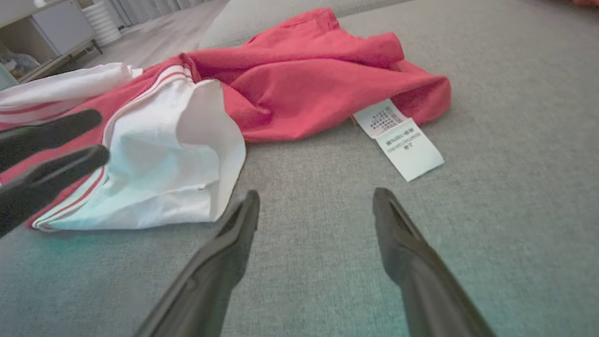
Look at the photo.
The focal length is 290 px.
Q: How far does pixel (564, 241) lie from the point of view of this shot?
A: It's about 0.12m away.
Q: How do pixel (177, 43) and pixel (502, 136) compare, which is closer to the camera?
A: Pixel (502, 136) is closer.
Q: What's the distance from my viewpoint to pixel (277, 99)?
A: It's roughly 0.21m from the lens.
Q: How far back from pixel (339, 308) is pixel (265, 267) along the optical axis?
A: Pixel (265, 267) is 0.02m farther back.
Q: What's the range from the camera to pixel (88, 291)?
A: 0.17m or so.
